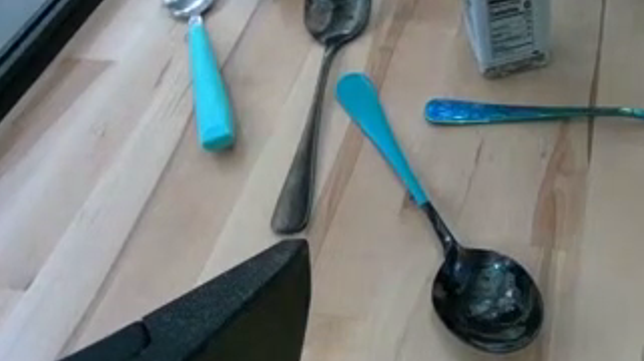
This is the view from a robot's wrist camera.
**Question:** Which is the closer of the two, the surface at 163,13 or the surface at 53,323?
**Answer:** The surface at 53,323 sits closer.

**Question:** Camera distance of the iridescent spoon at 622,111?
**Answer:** Approximately 12 in.

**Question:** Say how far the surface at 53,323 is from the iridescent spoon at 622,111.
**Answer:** roughly 12 in

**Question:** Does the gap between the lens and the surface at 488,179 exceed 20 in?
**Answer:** Nope.

